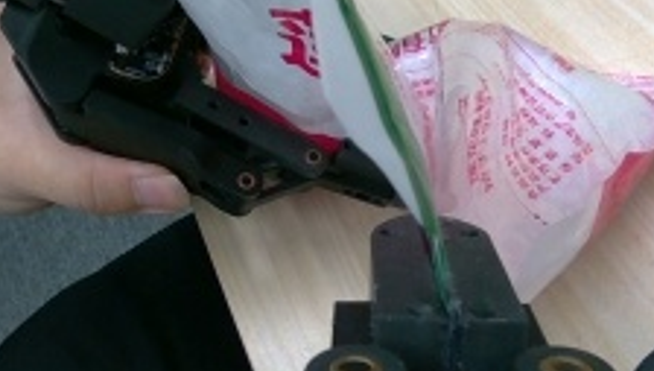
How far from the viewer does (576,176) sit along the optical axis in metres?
0.16

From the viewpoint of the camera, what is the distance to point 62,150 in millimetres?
197

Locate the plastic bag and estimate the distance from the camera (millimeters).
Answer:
(512, 124), 167 millimeters

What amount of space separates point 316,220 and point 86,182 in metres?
0.08

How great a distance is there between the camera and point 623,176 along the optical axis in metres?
0.17

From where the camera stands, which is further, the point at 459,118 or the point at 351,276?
the point at 351,276

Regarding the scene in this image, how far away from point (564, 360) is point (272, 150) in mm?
133

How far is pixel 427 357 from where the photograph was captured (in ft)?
0.26

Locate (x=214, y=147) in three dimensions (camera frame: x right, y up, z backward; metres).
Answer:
(-0.032, 0.011, -0.189)

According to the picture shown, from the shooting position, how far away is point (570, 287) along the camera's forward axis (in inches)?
7.60

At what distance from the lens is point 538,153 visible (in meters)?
0.16

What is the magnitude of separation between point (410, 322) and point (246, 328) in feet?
0.53

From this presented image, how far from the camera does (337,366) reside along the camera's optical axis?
7.2cm

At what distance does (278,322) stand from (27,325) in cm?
22.6

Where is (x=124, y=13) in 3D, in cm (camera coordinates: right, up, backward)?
(-5.2, 4.4, -17.0)

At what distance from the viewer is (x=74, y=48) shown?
0.577 feet

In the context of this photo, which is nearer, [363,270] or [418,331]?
[418,331]

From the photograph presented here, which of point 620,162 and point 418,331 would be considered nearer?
point 418,331
